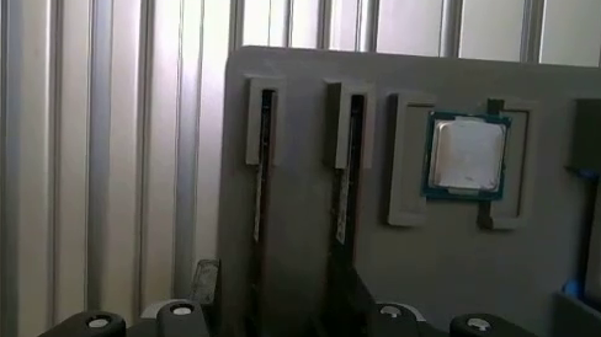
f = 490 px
Input: With the gripper opened to 0.6 inches, will the square silver chip fit between the fingers?
Output: no
Input: What's the camera depth reading for the square silver chip? Roughly is fine. Tell me briefly.
Output: The distance from the camera to the square silver chip is 8 inches.
